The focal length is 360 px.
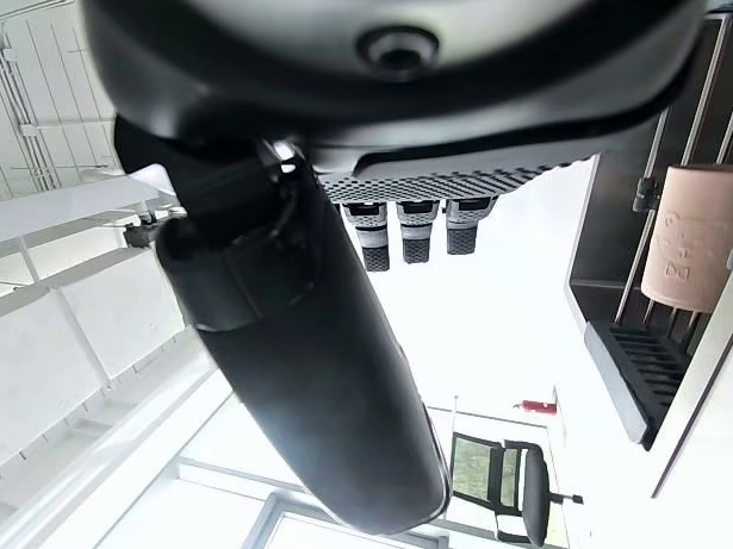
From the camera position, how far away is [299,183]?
62 mm

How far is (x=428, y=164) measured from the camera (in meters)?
0.065

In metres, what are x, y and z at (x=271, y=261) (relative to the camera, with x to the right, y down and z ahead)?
(-0.016, -0.002, 0.059)

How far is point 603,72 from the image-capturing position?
0.047 meters

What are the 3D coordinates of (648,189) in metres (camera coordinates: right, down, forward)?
(0.281, -0.084, 0.360)

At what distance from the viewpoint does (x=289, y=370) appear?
68 millimetres

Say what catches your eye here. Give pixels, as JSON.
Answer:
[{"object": "pink cup", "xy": [702, 234]}]

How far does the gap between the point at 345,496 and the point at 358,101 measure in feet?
0.275

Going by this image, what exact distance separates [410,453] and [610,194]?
1.791 feet

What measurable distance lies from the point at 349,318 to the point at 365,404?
0.77 inches

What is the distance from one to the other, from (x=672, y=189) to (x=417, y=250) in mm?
218

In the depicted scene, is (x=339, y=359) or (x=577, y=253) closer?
(x=339, y=359)

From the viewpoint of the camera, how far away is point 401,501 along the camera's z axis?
8.7cm

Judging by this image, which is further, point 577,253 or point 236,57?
point 577,253

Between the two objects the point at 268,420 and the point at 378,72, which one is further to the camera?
the point at 268,420

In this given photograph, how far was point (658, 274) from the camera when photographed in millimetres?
281

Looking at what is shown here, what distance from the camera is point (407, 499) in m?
0.087

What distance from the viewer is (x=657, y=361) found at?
37.4 centimetres
